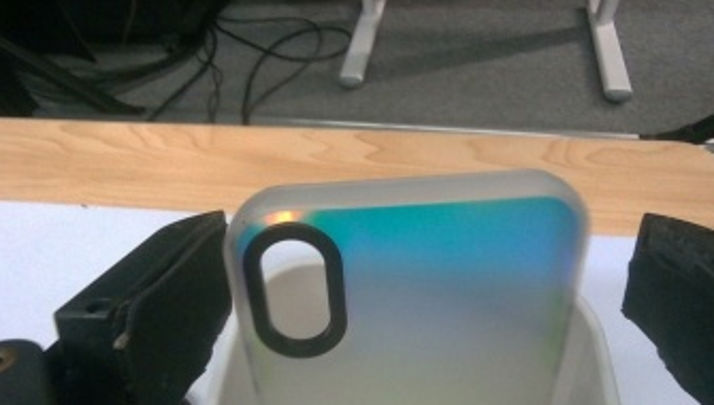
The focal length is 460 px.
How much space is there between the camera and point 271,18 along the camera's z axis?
1.665 metres

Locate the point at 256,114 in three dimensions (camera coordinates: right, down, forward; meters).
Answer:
(-0.289, -0.257, 1.369)

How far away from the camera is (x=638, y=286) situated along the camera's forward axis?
3.45 inches

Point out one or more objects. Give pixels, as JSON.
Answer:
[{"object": "translucent phone case", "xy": [410, 316]}]

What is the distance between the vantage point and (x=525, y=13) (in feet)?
5.137

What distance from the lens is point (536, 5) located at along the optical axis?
159.0 centimetres

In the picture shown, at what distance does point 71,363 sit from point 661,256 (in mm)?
96

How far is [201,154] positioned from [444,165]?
17.4 centimetres

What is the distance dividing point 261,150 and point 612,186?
0.238 metres

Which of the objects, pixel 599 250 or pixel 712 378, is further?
pixel 599 250

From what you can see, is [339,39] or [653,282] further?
[339,39]

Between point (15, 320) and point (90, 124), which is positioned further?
point (90, 124)

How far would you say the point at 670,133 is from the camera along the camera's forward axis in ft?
3.638

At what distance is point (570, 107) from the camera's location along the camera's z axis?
127.5cm

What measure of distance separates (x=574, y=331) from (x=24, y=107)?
1.628m

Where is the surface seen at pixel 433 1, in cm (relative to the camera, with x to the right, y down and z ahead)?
(27.7, -72.4, 165.9)

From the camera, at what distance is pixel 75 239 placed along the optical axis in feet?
0.897

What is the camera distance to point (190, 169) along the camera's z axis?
33.2 centimetres
